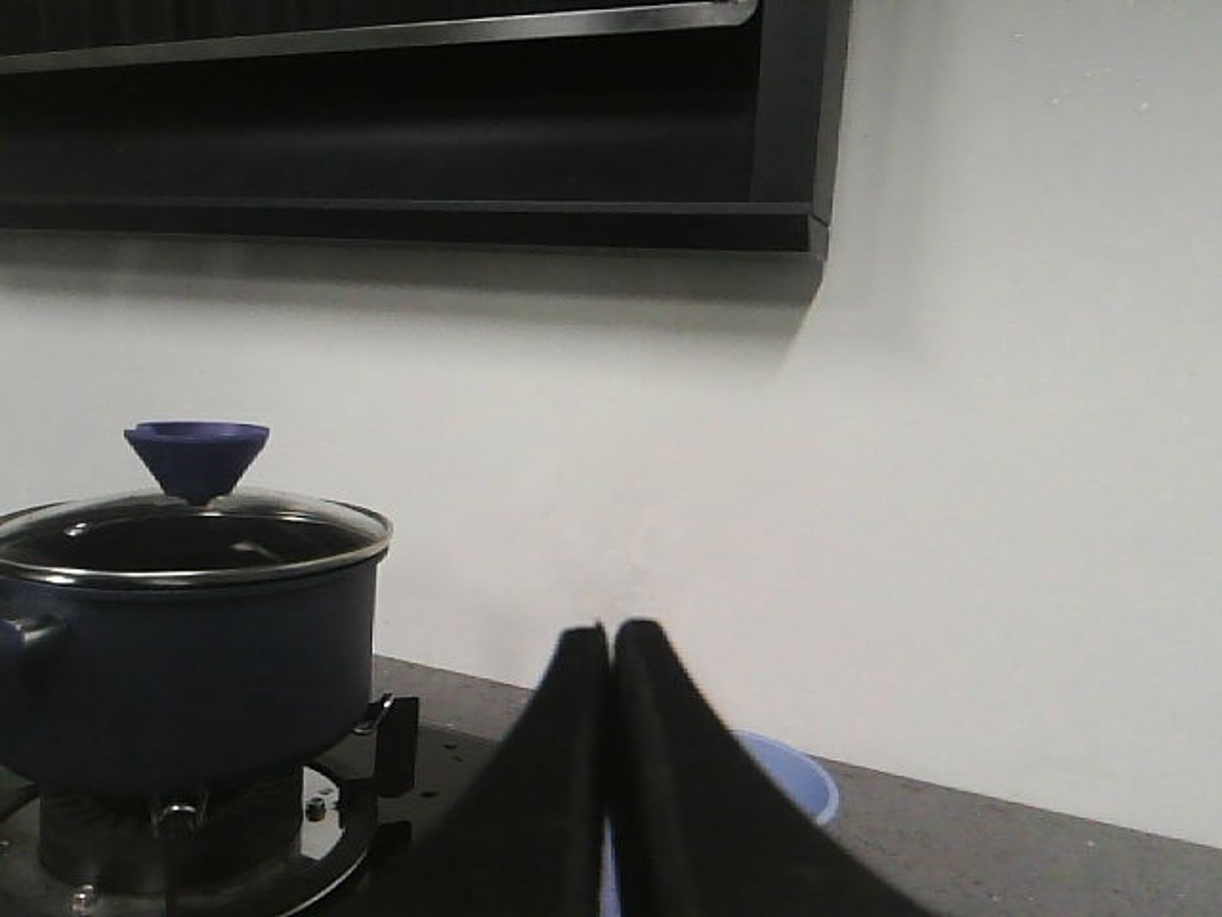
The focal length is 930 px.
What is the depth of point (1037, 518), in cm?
53.4
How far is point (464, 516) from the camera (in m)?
0.679
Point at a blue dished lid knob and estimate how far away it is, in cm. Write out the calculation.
Location: (197, 459)
Edge pixels: (194, 503), (197, 423)
Span in pixels = sqrt((197 - 194)^2 + (503 - 423)^2) = 80 px
Actual span: about 3.7 cm
Depth = focal length * actual span / span in pixels = 930 * 3.7 / 80 = 43.0 cm
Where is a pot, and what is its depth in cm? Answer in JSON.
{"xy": [188, 619], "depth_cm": 34.5}
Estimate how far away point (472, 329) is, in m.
0.665
